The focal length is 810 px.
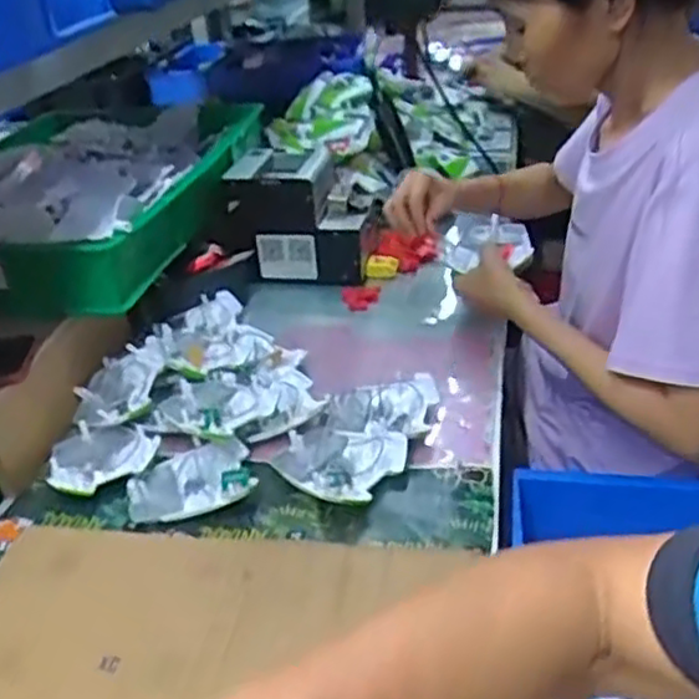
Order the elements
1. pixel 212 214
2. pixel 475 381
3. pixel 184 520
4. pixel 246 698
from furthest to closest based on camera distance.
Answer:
pixel 212 214, pixel 475 381, pixel 184 520, pixel 246 698

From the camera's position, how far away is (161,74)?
179.6 cm

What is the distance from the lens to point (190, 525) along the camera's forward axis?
666 mm

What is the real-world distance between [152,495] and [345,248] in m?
0.448

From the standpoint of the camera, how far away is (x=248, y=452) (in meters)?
0.722

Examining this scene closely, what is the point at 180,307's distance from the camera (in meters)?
0.966

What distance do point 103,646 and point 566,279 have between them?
62.8 centimetres

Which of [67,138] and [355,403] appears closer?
[355,403]

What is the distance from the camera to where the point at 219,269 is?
0.972 metres

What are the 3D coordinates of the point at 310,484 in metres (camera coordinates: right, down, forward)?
(-0.034, 0.117, 0.691)

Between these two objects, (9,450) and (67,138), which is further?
(67,138)

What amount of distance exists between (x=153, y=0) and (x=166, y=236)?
0.241 m

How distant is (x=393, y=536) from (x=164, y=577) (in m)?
0.186

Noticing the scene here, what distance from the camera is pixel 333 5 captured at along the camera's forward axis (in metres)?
2.513

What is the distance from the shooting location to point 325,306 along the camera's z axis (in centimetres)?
100.6

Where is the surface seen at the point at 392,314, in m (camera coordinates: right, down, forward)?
(0.052, -0.043, 0.996)

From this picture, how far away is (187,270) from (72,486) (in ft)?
1.158

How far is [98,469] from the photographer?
2.382 ft

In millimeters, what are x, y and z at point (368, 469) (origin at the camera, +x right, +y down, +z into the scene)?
(17, 105, 702)

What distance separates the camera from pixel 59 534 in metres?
0.656

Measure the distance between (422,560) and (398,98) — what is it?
40.55 inches

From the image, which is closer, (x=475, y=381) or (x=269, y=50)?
(x=475, y=381)

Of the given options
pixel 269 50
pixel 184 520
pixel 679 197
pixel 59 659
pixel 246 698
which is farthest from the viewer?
pixel 269 50
